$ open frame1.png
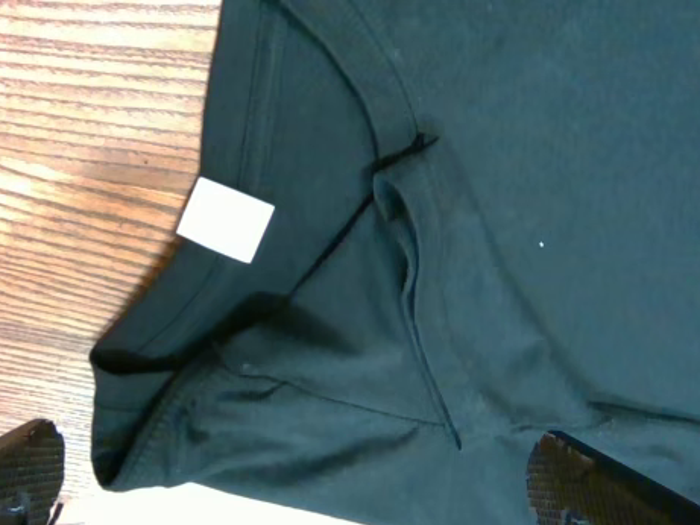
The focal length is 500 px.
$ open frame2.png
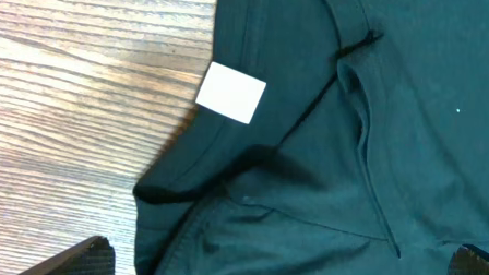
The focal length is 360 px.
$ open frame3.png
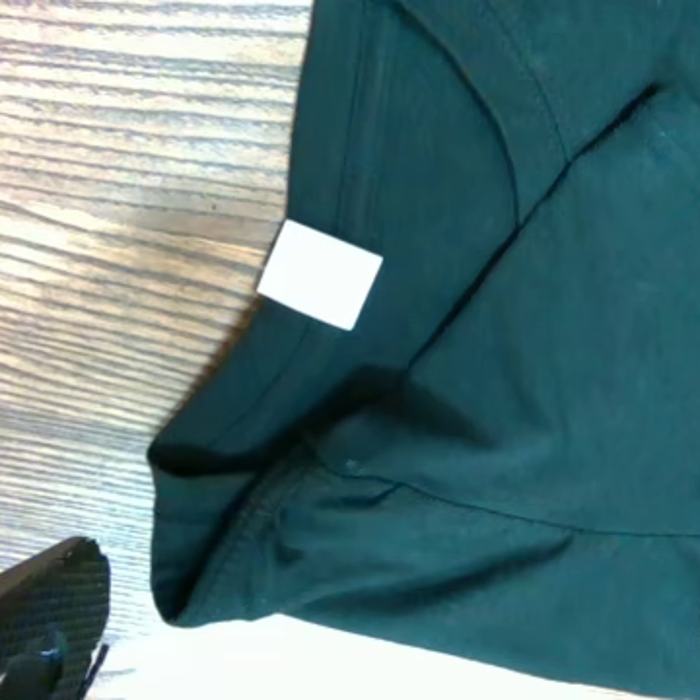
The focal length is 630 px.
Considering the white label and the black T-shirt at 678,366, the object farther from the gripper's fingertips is the black T-shirt.
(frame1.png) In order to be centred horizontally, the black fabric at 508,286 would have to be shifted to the left.
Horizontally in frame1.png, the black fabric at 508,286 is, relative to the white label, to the right.
